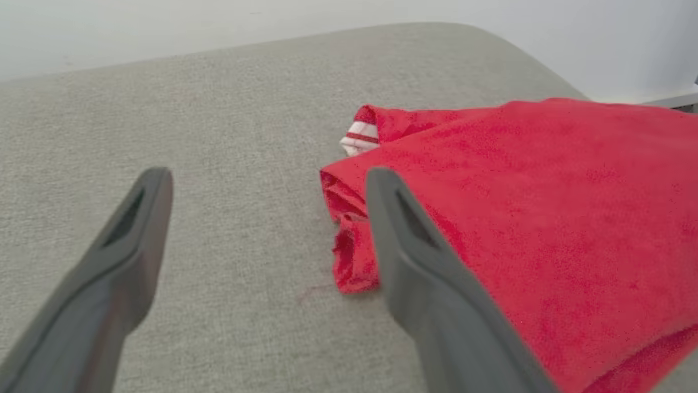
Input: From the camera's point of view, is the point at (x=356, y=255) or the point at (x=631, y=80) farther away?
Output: point at (x=631, y=80)
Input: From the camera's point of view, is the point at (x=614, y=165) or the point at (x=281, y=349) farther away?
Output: point at (x=614, y=165)
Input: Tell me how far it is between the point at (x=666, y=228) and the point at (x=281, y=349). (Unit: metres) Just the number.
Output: 0.175
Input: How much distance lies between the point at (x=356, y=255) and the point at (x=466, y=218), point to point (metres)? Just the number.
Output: 0.052
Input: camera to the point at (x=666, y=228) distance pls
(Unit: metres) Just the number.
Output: 0.236
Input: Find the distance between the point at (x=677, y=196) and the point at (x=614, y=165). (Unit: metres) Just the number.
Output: 0.028
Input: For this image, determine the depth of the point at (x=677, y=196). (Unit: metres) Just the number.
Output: 0.246
